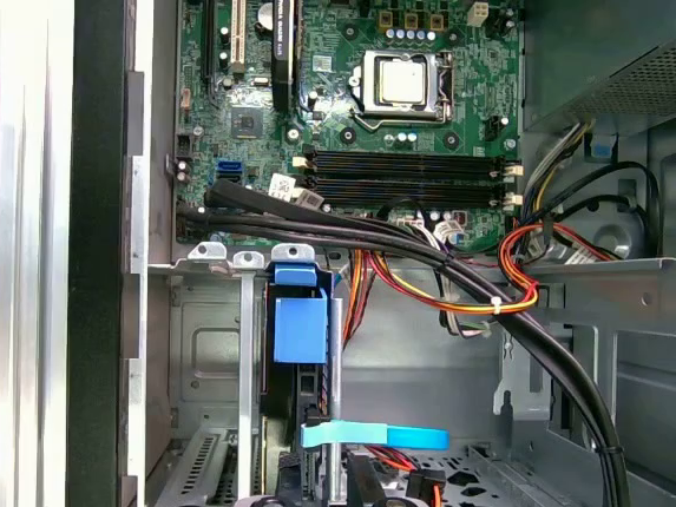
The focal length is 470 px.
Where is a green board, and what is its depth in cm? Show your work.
Position in the image: (485, 61)
Opposite edges: (191, 102), (518, 102)
Size in the image = 518 - 191 = 327 px
Physical size ≈ 23.5 cm
Depth = focal length × physical size / size in the image = 470 × 23.5 / 327 = 33.8 cm
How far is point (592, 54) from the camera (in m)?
0.271
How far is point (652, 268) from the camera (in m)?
0.208
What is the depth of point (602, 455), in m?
0.218
